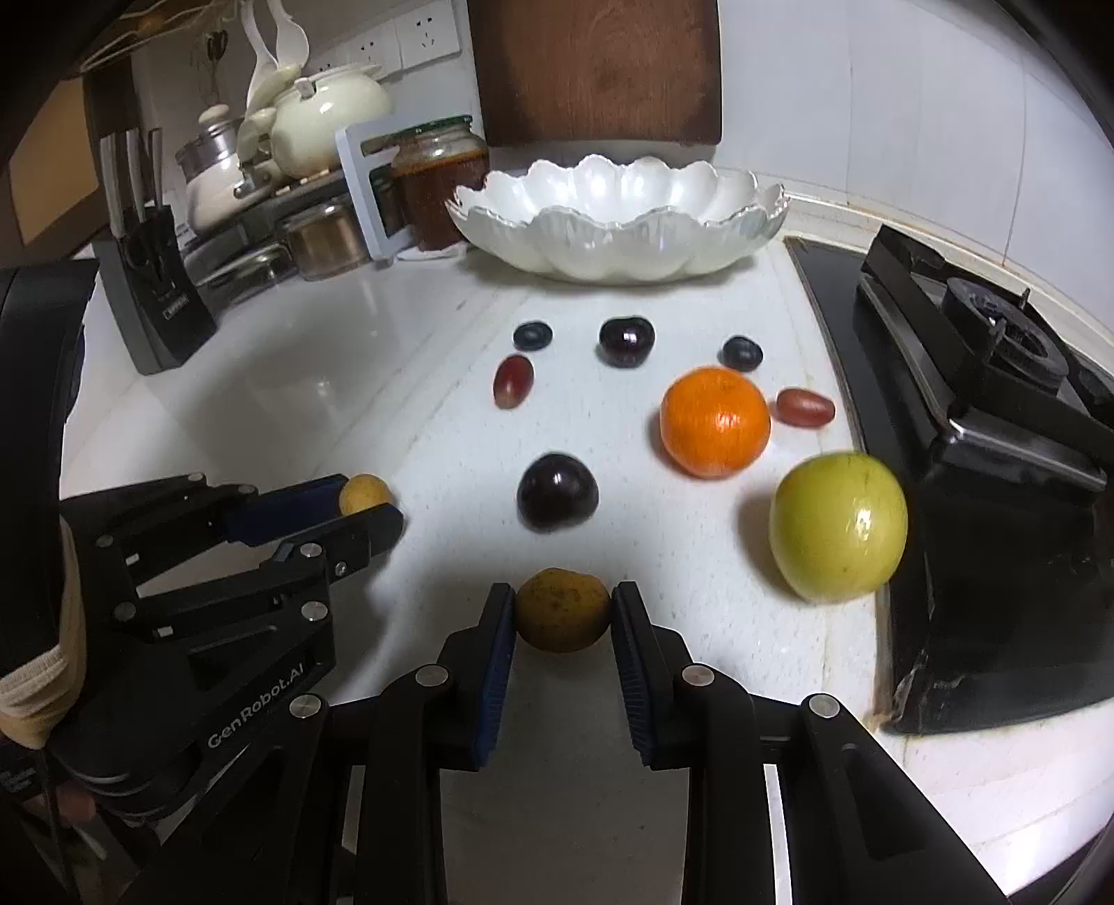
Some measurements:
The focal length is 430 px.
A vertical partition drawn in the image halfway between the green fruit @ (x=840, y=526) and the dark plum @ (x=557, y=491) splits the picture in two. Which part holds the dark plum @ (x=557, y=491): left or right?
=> left
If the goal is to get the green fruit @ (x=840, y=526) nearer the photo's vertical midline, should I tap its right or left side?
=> right
